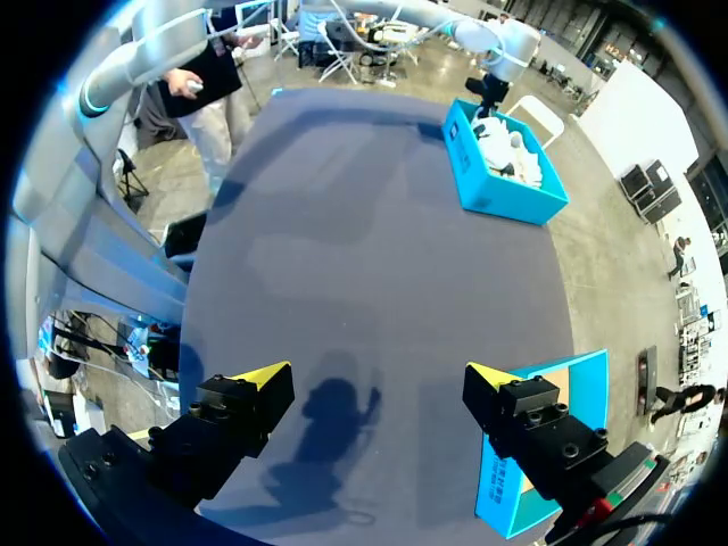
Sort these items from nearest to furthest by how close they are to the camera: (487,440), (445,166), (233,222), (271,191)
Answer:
(487,440) → (233,222) → (271,191) → (445,166)

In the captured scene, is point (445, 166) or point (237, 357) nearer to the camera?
point (237, 357)

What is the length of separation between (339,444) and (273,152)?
72.2cm

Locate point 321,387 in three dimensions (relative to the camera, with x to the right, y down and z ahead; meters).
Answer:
(-0.106, 0.195, 0.393)

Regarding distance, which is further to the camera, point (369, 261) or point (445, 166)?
point (445, 166)

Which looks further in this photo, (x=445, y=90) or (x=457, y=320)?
(x=445, y=90)

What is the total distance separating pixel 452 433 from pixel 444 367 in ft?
0.472

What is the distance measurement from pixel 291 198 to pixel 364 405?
0.473 metres

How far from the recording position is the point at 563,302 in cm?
54.1

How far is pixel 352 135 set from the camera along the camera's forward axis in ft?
2.028

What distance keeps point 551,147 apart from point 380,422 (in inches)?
148.47

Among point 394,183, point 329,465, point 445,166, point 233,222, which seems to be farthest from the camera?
point 445,166

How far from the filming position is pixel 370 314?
45.3 cm

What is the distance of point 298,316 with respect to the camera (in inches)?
16.92

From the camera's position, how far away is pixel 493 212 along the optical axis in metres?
0.575

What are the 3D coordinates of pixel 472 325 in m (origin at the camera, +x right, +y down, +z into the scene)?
(0.197, 0.098, 0.476)

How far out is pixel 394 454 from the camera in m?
0.366

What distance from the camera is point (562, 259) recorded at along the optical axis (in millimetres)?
1623

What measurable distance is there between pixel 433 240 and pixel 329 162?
34.1 cm

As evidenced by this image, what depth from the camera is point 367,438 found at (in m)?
0.371

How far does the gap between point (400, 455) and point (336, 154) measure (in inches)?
28.70

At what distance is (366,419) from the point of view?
0.385 meters

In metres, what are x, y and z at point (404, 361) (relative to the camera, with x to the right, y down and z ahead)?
(0.046, 0.154, 0.432)
